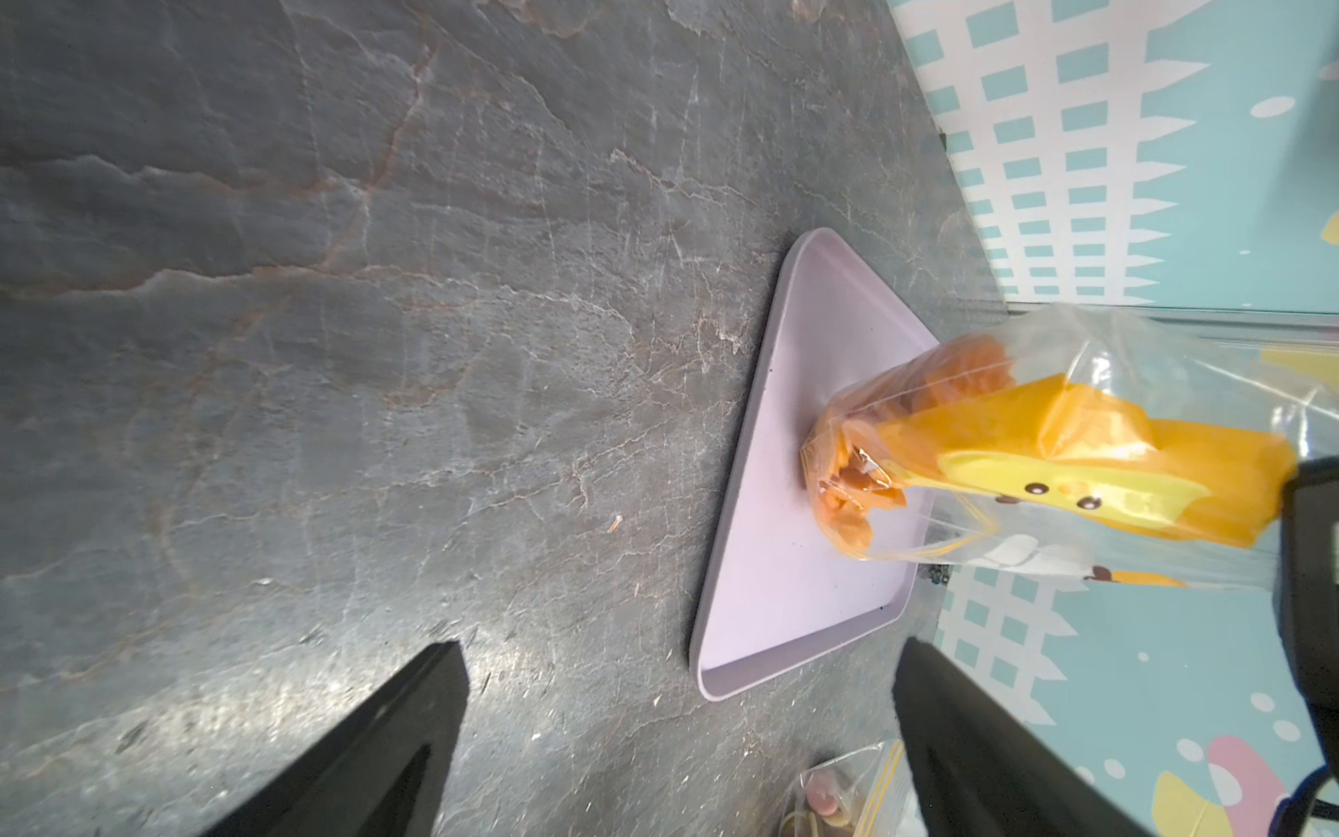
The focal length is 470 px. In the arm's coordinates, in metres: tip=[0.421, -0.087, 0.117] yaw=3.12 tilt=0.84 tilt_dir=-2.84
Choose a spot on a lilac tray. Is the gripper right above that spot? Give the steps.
Lilac tray: at (792, 600)
Going straight down, the gripper lands at: (466, 513)
Gap right in the image ≈ 0.224 m
Gap up in the image ≈ -0.141 m
Image right, in the arm's axes = (cos(yaw), sin(yaw)) = (cos(3.12), sin(3.12)) = (-1.000, 0.022)
Image up, in the arm's axes = (-sin(yaw), cos(yaw)) = (-0.022, -1.000)
Move = gap right · image right + gap up · image up = 0.224 · (-1.000, 0.022) + (-0.141) · (-0.022, -1.000) = (-0.221, 0.146) m
Target = tip + move = (0.421, -0.087) + (-0.221, 0.146) = (0.200, 0.059) m
Length of the move = √((-0.221)² + 0.146²) = 0.265 m
Lined up (within 0.02 m)? 0.265 ≥ 0.02, so no
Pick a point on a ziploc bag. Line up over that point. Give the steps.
Ziploc bag: at (1085, 443)
Going straight down, the gripper lands at: (466, 513)
Gap right in the image ≈ 0.158 m
Gap up in the image ≈ 0.019 m
Image right, in the arm's axes = (cos(yaw), sin(yaw)) = (cos(3.12), sin(3.12)) = (-1.000, 0.022)
Image up, in the arm's axes = (-sin(yaw), cos(yaw)) = (-0.022, -1.000)
Move = gap right · image right + gap up · image up = 0.158 · (-1.000, 0.022) + 0.019 · (-0.022, -1.000) = (-0.158, -0.016) m
Target = tip + move = (0.421, -0.087) + (-0.158, -0.016) = (0.263, -0.103) m
Length of the move = √((-0.158)² + (-0.016)²) = 0.159 m
Lined up before moving (within 0.02 m)? 0.159 ≥ 0.02, so no
